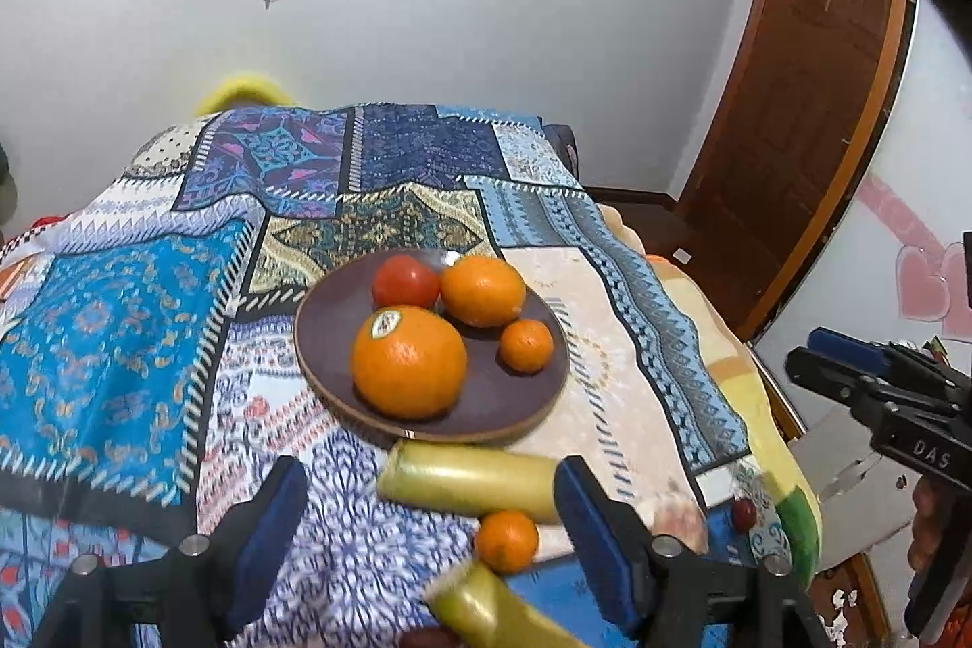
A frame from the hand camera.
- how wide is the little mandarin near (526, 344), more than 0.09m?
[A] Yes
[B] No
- B
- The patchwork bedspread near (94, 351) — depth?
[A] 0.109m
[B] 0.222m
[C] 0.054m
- B
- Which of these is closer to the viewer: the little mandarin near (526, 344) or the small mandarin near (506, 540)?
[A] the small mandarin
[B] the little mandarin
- A
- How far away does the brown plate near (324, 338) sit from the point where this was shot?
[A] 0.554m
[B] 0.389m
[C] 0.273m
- C
